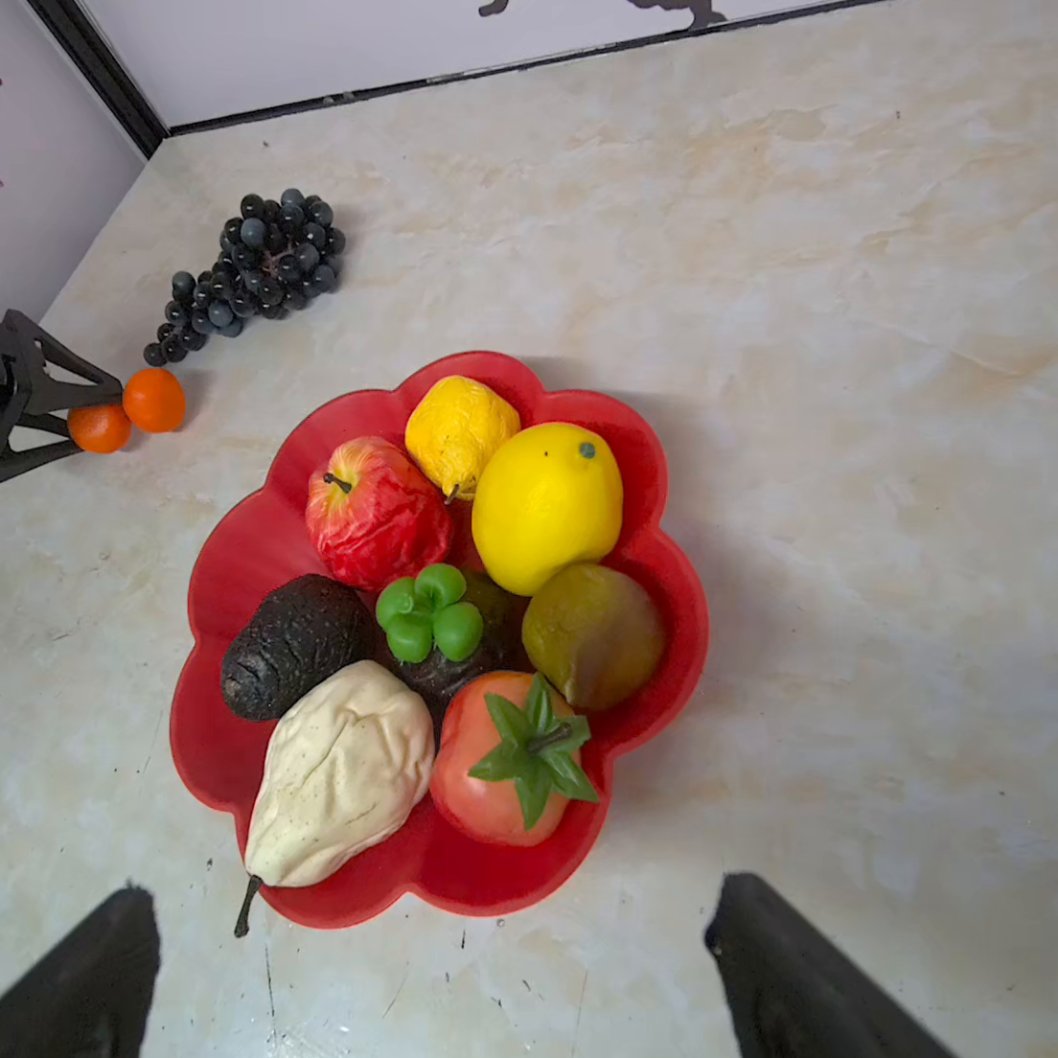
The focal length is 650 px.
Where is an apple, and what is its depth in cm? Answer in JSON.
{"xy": [379, 524], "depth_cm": 30.2}
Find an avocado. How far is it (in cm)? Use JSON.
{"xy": [310, 632], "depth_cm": 29.2}
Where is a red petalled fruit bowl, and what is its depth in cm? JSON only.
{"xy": [482, 880], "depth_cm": 23.4}
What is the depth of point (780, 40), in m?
0.427
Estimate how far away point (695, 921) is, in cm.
24.2
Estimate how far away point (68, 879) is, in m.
0.360
